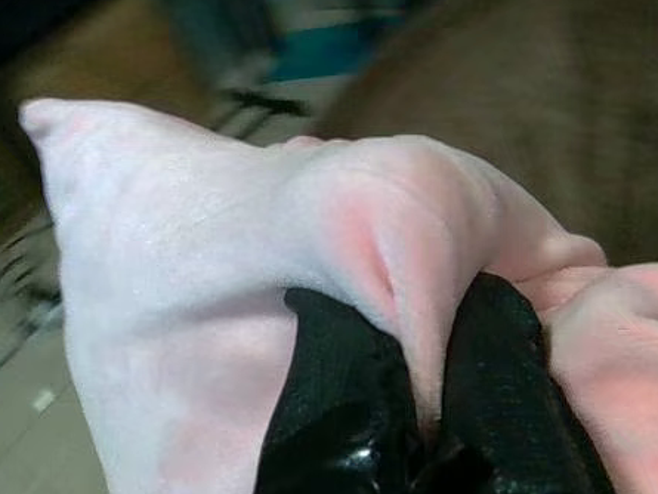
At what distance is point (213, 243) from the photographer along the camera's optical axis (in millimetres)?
111

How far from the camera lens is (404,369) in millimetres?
64

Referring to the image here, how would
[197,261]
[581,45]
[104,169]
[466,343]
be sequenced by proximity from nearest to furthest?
[466,343], [197,261], [104,169], [581,45]

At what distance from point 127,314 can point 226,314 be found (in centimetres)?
3.6

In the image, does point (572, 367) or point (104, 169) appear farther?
point (104, 169)

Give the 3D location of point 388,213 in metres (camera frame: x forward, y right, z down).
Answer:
(0.071, 0.007, -0.004)

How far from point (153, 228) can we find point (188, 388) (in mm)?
36

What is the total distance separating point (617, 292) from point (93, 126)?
0.16 m

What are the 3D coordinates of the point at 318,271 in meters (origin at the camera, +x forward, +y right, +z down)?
(0.078, -0.001, 0.003)

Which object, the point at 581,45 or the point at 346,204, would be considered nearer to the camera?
the point at 346,204

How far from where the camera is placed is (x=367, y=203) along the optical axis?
7.3cm

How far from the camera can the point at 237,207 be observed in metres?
0.11

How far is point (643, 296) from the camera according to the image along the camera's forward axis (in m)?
0.09

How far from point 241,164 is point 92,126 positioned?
0.08 m

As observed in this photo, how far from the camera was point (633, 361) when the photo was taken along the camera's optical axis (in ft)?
0.26

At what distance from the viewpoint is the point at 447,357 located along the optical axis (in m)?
0.07

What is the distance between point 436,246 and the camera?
2.76 inches

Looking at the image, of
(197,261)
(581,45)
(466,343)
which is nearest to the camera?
(466,343)

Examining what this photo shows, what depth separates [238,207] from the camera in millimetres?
110

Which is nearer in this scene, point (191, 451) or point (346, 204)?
point (346, 204)

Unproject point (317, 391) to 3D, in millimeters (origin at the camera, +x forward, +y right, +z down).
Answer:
(63, -1, 15)
